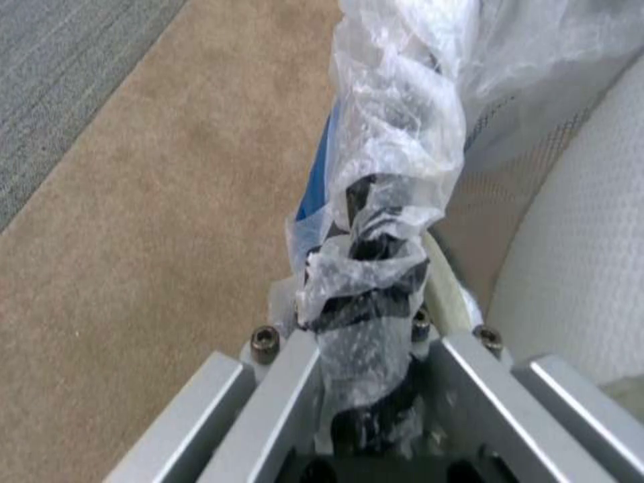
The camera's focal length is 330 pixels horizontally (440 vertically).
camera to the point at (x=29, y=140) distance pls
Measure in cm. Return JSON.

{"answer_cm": 49}

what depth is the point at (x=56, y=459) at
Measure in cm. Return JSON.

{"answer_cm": 32}

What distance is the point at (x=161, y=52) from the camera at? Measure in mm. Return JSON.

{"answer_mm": 615}

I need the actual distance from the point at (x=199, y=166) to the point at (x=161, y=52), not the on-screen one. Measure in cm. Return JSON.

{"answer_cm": 24}

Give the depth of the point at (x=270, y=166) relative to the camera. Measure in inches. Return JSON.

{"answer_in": 21}

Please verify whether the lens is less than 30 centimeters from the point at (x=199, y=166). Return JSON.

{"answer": false}

